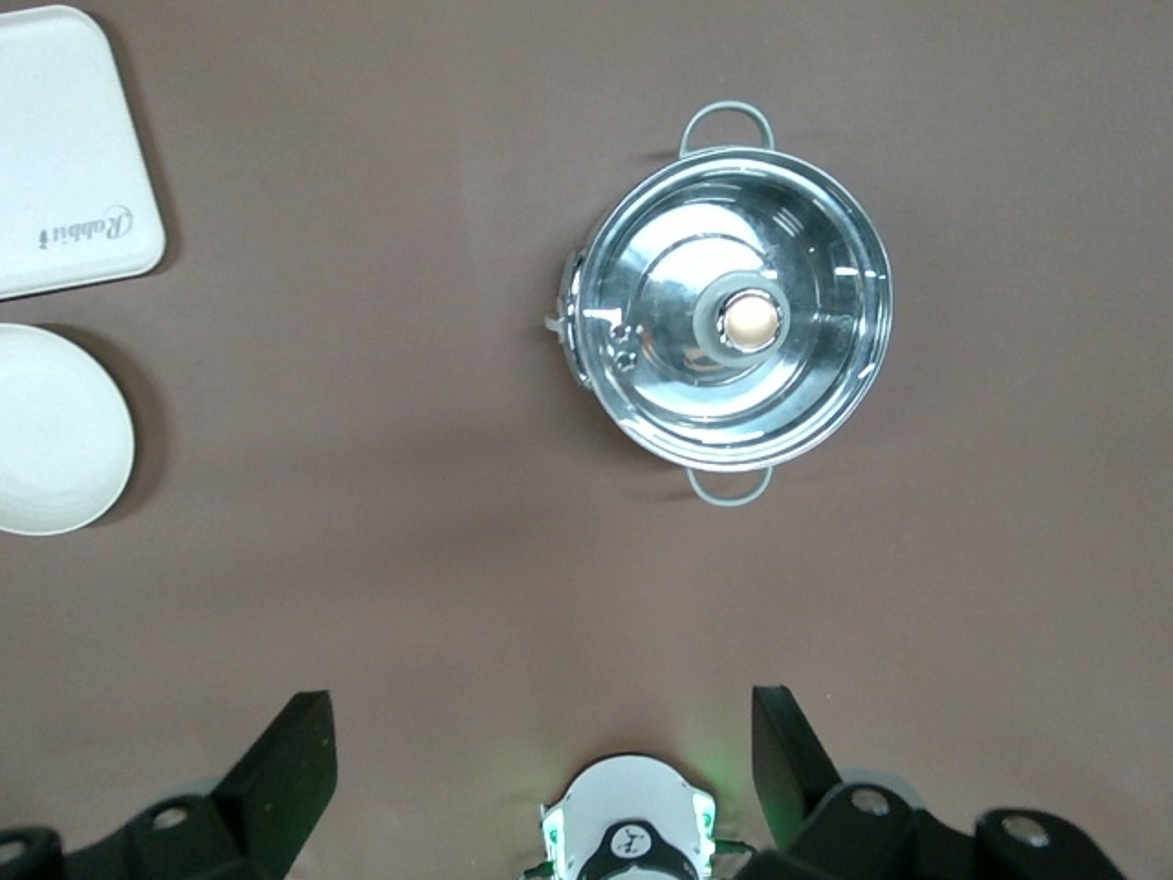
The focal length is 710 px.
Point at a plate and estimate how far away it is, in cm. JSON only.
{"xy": [66, 431], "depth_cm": 66.8}
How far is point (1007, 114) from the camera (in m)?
0.626
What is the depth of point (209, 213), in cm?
63.1
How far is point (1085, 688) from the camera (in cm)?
75.5
